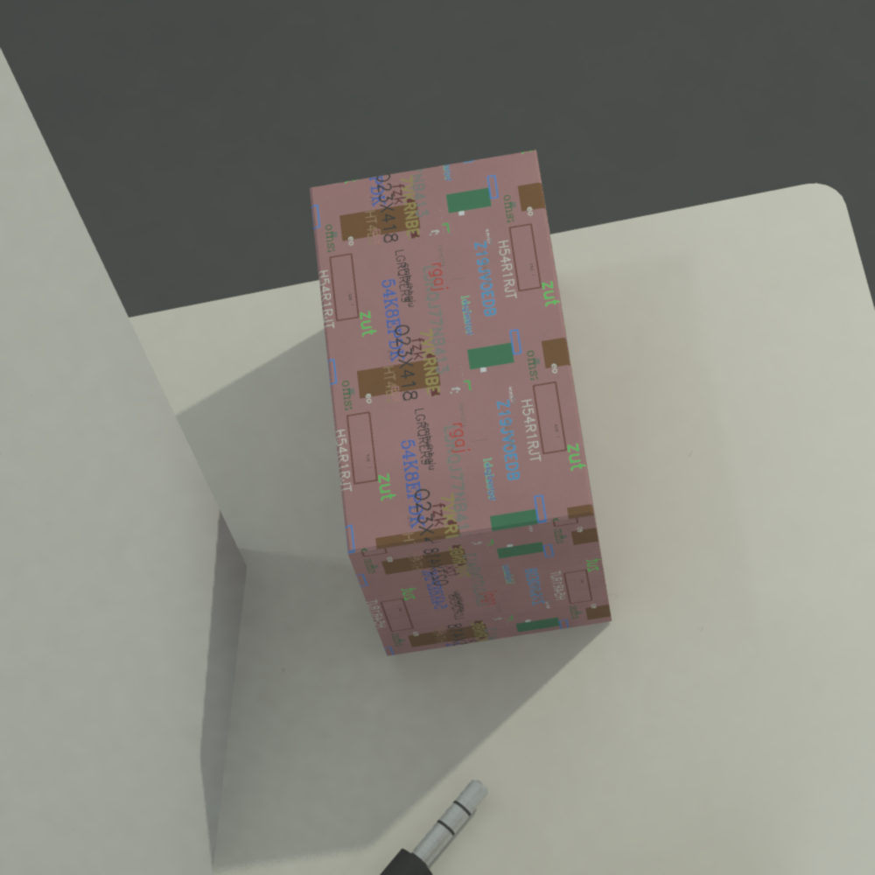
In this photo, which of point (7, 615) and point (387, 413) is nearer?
point (7, 615)

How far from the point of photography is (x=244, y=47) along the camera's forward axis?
6.580 ft

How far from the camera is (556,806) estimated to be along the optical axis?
0.731m

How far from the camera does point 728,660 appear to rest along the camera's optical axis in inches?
29.33

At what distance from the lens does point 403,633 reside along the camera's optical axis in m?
0.746

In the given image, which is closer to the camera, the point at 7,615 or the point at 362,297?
the point at 7,615

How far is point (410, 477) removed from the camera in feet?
2.297

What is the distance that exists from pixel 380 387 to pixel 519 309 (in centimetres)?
4.7

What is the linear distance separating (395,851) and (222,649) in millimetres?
80

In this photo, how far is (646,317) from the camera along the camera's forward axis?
0.803 meters

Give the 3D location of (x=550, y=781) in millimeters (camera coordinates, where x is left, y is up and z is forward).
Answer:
(-34, -102, 734)

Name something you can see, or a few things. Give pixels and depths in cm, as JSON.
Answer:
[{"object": "plug", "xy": [438, 834], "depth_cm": 72.2}]

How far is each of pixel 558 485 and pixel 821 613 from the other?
0.350 feet

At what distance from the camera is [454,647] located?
2.488 feet

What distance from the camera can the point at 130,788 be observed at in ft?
2.115

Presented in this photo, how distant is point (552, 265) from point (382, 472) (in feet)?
0.269

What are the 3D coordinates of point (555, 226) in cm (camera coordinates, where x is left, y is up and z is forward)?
(-9.0, 16.2, 188.9)

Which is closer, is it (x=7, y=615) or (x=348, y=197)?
(x=7, y=615)
